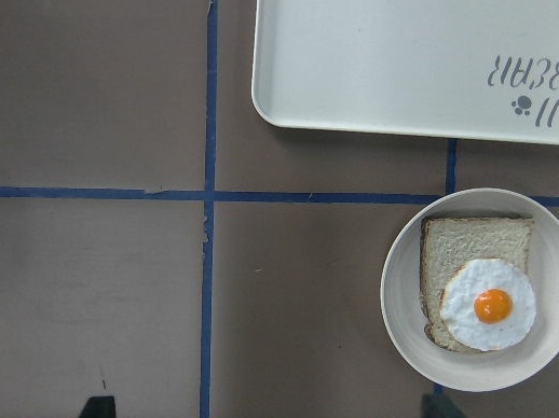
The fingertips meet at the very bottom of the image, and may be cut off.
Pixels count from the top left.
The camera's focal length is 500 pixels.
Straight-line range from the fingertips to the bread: 384 mm.
